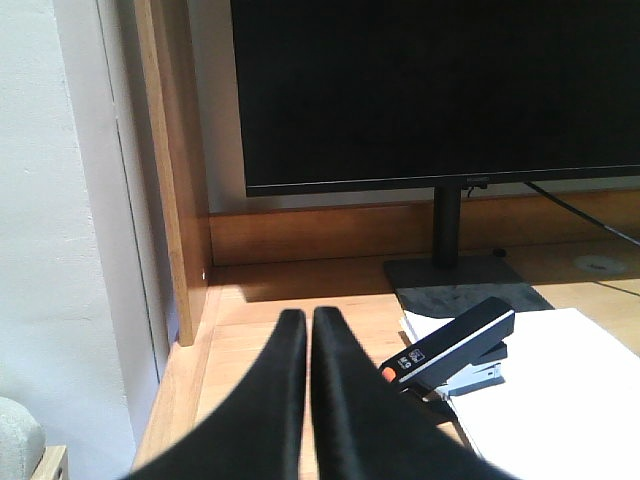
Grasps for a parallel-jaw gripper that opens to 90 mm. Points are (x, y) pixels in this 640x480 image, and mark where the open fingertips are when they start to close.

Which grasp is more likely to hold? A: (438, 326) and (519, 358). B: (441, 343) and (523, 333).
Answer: A

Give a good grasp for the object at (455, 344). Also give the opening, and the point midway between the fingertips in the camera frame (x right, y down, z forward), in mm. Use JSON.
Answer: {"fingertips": [[413, 338], [517, 354]], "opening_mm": 85, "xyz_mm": [132, 113, 431]}

